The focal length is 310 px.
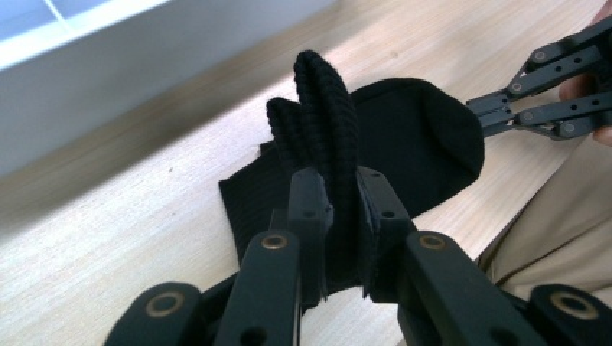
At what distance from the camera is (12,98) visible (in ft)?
0.327

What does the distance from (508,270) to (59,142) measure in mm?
427

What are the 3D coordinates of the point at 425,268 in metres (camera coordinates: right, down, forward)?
(0.024, 0.019, 0.062)

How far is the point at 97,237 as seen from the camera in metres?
0.152

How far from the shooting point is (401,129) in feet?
0.598

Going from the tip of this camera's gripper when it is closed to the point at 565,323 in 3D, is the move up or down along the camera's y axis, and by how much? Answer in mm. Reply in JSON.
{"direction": "down", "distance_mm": 17}

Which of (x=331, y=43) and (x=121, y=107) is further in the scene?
(x=331, y=43)

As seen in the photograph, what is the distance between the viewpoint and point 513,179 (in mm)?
239

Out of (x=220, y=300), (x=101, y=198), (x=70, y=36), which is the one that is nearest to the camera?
(x=220, y=300)

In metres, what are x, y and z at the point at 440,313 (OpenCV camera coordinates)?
(0.023, 0.024, 0.054)

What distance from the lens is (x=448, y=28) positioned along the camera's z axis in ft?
0.802

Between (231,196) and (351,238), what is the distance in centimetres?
9.1

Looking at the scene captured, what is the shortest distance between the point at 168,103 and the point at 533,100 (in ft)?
0.845

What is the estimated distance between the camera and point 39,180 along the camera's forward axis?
0.149 meters

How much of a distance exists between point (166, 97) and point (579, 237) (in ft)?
1.356

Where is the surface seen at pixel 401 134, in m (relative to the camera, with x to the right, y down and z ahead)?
(0.055, -0.022, 0.182)

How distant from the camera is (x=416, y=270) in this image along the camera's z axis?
6.5cm

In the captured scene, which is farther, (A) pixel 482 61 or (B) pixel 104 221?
(A) pixel 482 61

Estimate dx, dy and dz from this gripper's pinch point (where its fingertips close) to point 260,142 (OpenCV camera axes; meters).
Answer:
(-0.037, -0.026, 0.071)

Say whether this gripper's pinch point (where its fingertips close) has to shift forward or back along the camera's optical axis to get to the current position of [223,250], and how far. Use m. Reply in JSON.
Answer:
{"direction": "forward", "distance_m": 0.054}

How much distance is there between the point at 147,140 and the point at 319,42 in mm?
124

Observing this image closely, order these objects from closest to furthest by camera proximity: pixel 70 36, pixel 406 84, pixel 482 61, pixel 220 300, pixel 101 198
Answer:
1. pixel 220 300
2. pixel 70 36
3. pixel 101 198
4. pixel 406 84
5. pixel 482 61

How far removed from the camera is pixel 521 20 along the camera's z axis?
271 mm

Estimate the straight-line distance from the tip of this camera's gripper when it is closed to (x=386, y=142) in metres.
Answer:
0.082

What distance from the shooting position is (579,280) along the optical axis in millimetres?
328

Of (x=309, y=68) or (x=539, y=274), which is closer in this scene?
(x=309, y=68)

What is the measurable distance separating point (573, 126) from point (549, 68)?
0.105 feet
